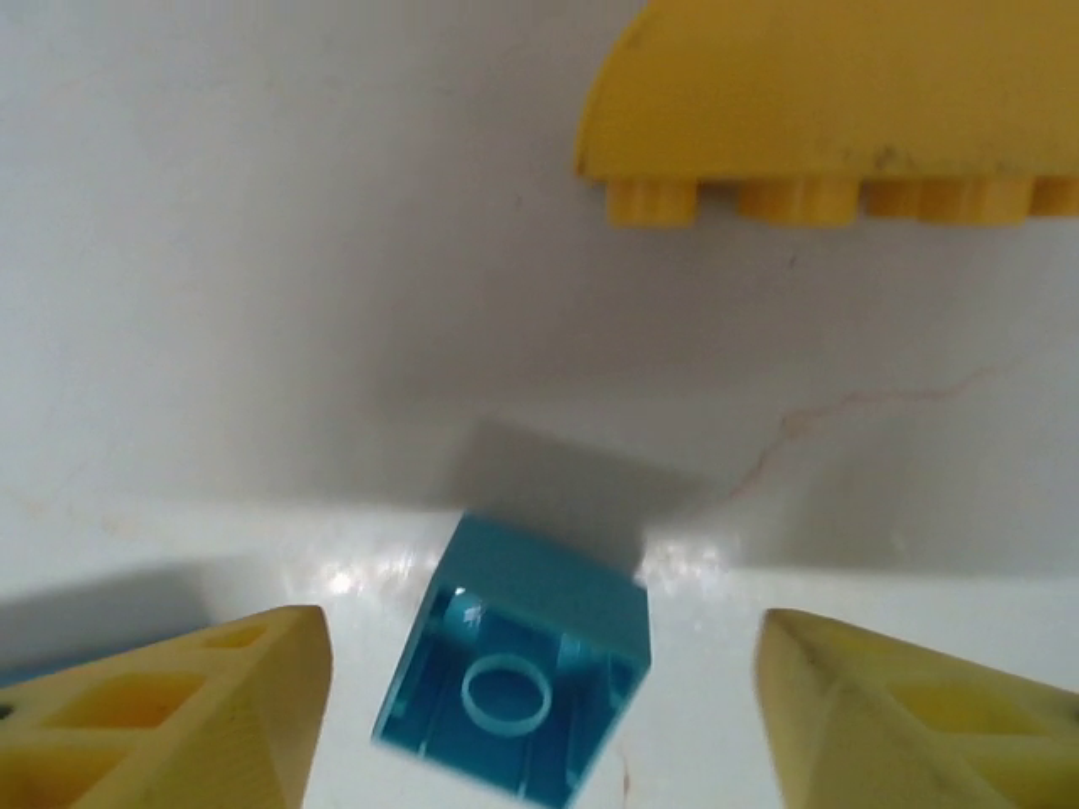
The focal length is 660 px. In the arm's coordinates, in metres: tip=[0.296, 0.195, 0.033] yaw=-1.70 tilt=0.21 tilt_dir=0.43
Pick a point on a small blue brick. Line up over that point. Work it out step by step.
Small blue brick: pixel (516, 675)
Going straight down, the gripper lands at: (546, 636)
Gap right in the picture: about -0.004 m
Gap up in the picture: about -0.008 m
Picture right, in the arm's axes = (cos(yaw), sin(yaw)) = (cos(-1.70), sin(-1.70)) = (-0.129, -0.992)
Picture up, in the arm's axes = (-sin(yaw), cos(yaw)) = (0.992, -0.129)
Move = gap right * picture right + gap up * picture up = -0.004 * (-0.129, -0.992) + (-0.008) * (0.992, -0.129) = (-0.007, 0.005) m
Target = tip + move = (0.296, 0.195) + (-0.007, 0.005) = (0.289, 0.200) m
Length of the move = sqrt((-0.007)^2 + 0.005^2) = 0.009 m
Lined up before the move (within 0.02 m)? 0.009 < 0.02, so yes
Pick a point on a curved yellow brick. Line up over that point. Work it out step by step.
Curved yellow brick: pixel (826, 101)
Going straight down, the gripper lands at: (546, 636)
Gap right in the picture: about 0.026 m
Gap up in the picture: about 0.068 m
Picture right, in the arm's axes = (cos(yaw), sin(yaw)) = (cos(-1.70), sin(-1.70)) = (-0.129, -0.992)
Picture up, in the arm's axes = (-sin(yaw), cos(yaw)) = (0.992, -0.129)
Move = gap right * picture right + gap up * picture up = 0.026 * (-0.129, -0.992) + 0.068 * (0.992, -0.129) = (0.064, -0.035) m
Target = tip + move = (0.296, 0.195) + (0.064, -0.035) = (0.360, 0.160) m
Length of the move = sqrt(0.064^2 + (-0.035)^2) = 0.073 m
Lined up before the move (within 0.02 m)? 0.073 >= 0.02, so no
